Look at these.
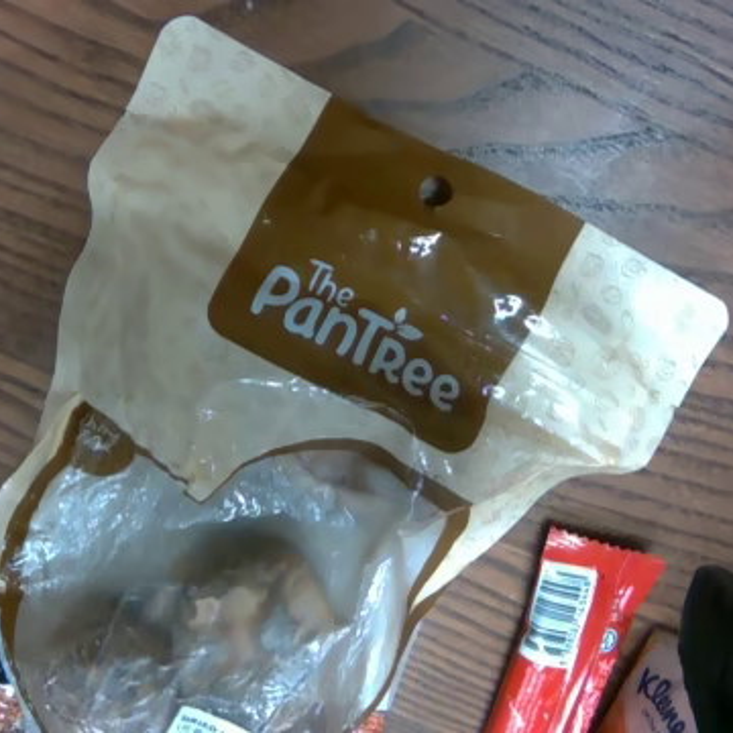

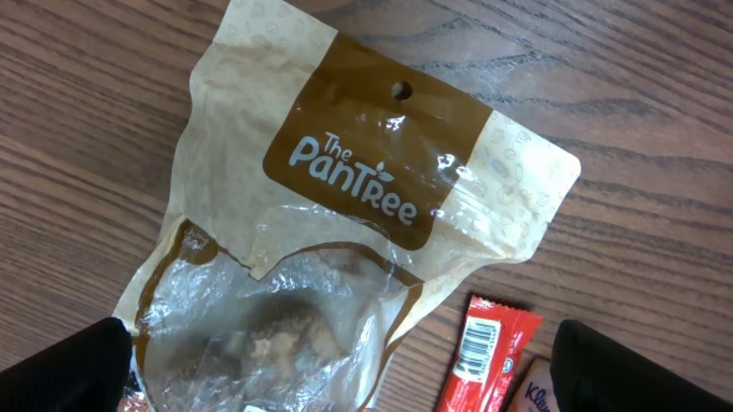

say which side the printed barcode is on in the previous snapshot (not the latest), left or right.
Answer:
Right
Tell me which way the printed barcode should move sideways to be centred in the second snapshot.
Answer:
Left
